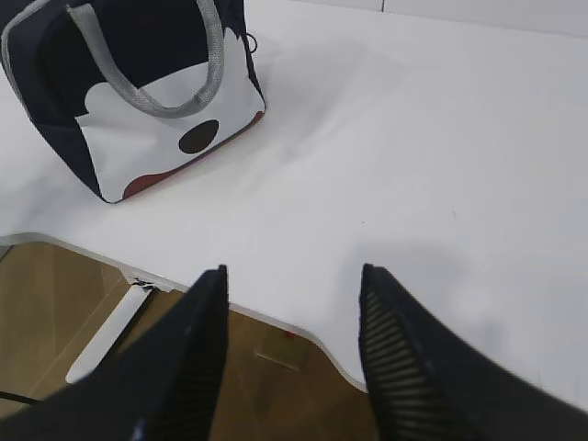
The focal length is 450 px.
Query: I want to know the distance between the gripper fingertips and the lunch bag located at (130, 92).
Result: The fingertips are 13.7 in from the lunch bag located at (130, 92).
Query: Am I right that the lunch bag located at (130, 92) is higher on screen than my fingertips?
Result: Yes.
